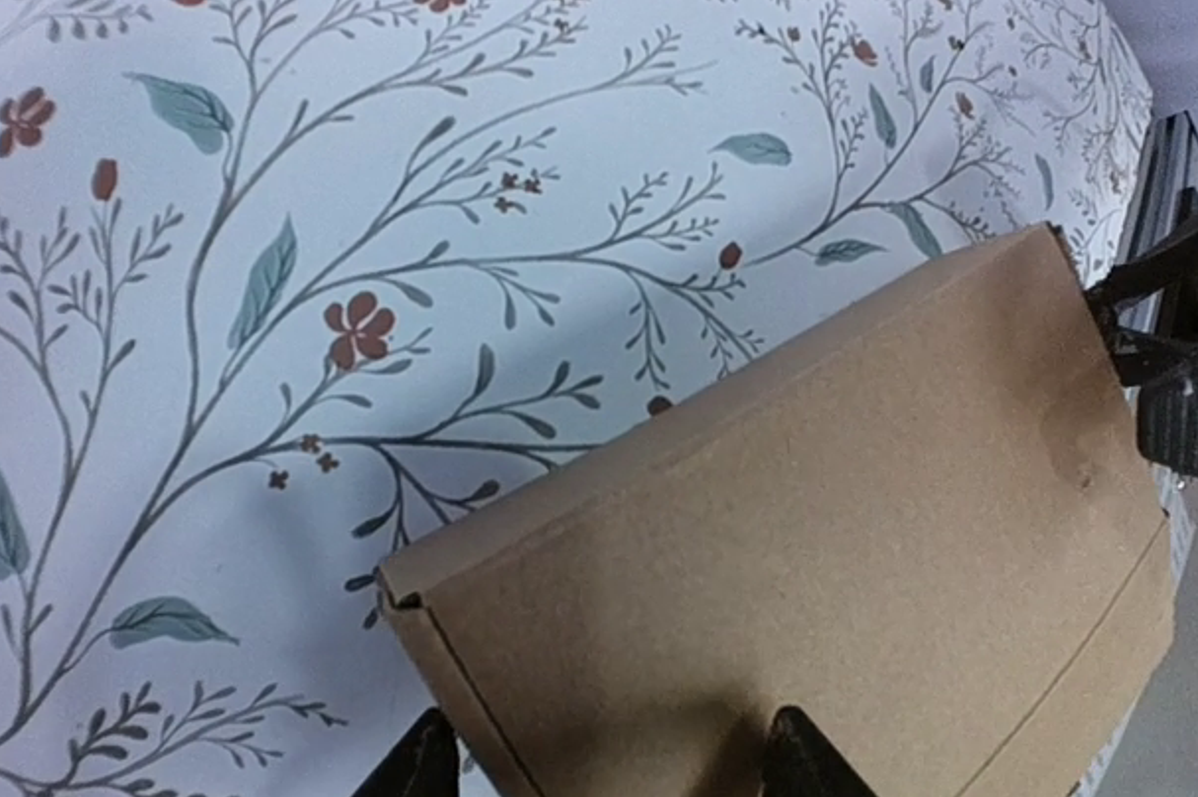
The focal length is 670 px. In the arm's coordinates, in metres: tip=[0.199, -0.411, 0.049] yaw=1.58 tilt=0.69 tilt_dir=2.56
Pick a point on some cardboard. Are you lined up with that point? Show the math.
Cardboard: at (897, 533)
Going straight down, the gripper lands at: (613, 744)
Offset right in the image ≈ 0.051 m
Offset up in the image ≈ 0.031 m
Image right, in the arm's axes = (cos(yaw), sin(yaw)) = (cos(1.58), sin(1.58)) = (-0.009, 1.000)
Image up, in the arm's axes = (-sin(yaw), cos(yaw)) = (-1.000, -0.009)
Move = offset right × image right + offset up × image up = 0.051 × (-0.009, 1.000) + 0.031 × (-1.000, -0.009) = (-0.031, 0.051) m
Goal = tip + move = (0.199, -0.411) + (-0.031, 0.051) = (0.168, -0.360) m
Distance to move = √((-0.031)² + 0.051²) = 0.060 m
Lined up (within 0.02 m)? 0.060 ≥ 0.02, so no
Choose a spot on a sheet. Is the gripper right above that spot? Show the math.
Sheet: at (374, 219)
Going straight down, the gripper lands at: (613, 744)
Offset right in the image ≈ -0.033 m
Offset up in the image ≈ 0.094 m
Image right, in the arm's axes = (cos(yaw), sin(yaw)) = (cos(1.58), sin(1.58)) = (-0.009, 1.000)
Image up, in the arm's axes = (-sin(yaw), cos(yaw)) = (-1.000, -0.009)
Move = offset right × image right + offset up × image up = -0.033 × (-0.009, 1.000) + 0.094 × (-1.000, -0.009) = (-0.094, -0.034) m
Goal = tip + move = (0.199, -0.411) + (-0.094, -0.034) = (0.105, -0.445) m
Distance to move = √((-0.094)² + (-0.034)²) = 0.100 m
Lined up (within 0.02 m)? 0.100 ≥ 0.02, so no
